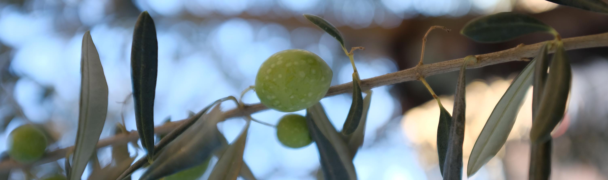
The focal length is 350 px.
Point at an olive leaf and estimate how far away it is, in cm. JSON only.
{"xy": [144, 78], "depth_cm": 10.1}
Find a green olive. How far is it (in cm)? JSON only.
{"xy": [292, 80], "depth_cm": 10.9}
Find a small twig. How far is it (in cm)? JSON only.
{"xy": [425, 41], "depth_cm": 12.5}
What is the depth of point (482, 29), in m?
0.098
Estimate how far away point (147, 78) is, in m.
0.101
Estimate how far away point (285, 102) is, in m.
0.112
